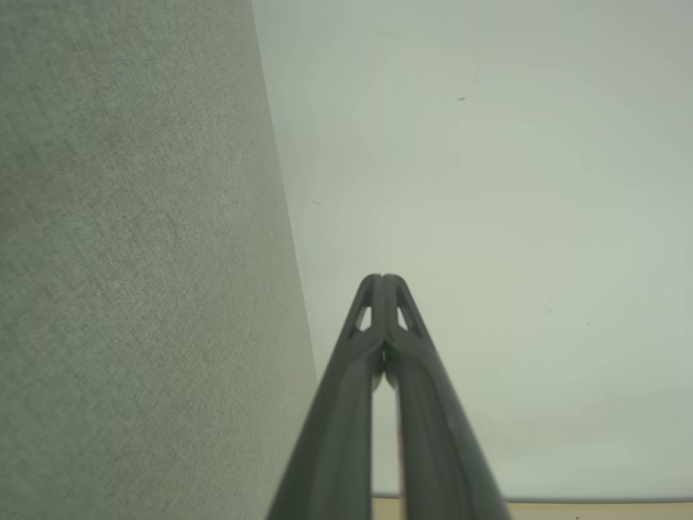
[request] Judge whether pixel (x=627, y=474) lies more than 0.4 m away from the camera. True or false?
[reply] True
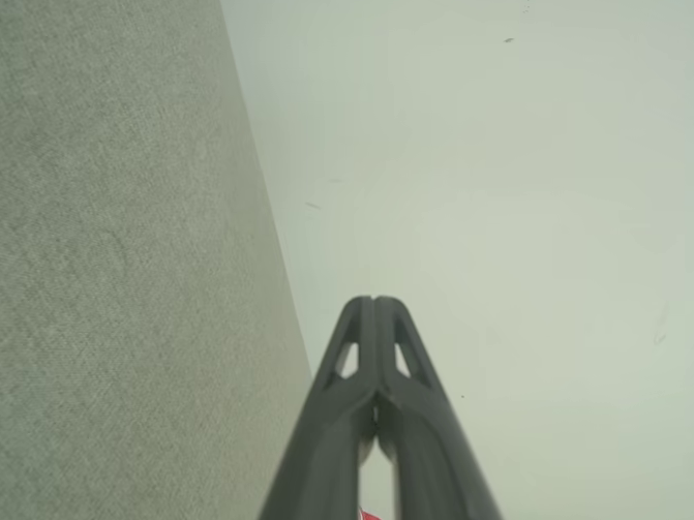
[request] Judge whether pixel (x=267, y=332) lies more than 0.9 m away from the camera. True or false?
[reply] False
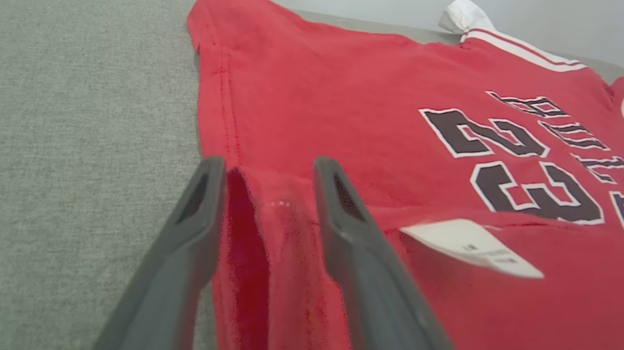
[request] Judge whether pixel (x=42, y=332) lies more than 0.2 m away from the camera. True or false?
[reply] False
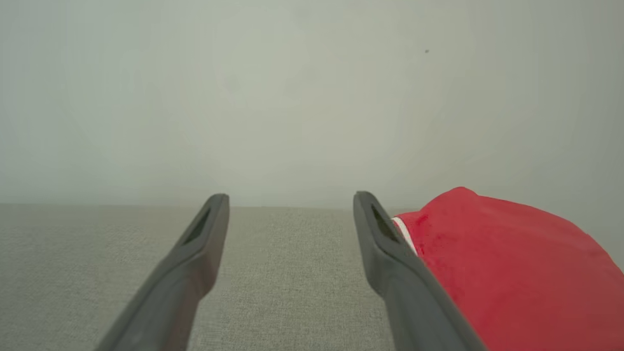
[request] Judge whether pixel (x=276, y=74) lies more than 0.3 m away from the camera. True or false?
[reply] True
